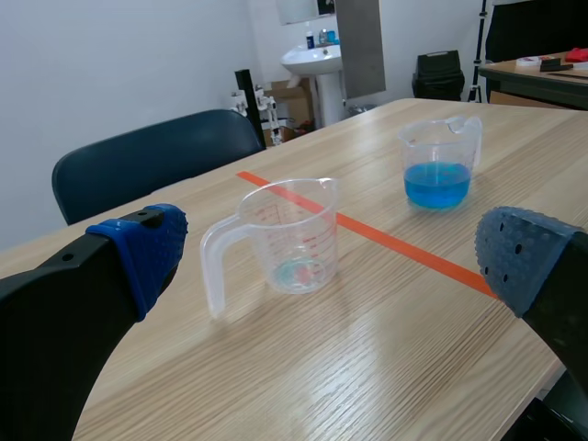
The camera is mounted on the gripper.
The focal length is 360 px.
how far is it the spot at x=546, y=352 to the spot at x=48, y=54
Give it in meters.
~2.127 m.

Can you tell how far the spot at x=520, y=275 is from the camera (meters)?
~0.090 m.

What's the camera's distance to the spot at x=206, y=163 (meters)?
~0.762 m.

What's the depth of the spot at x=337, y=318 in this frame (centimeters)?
~31.2 cm.

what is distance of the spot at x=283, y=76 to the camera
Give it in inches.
~105.3 in.

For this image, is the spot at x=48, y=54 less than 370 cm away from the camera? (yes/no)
Yes.

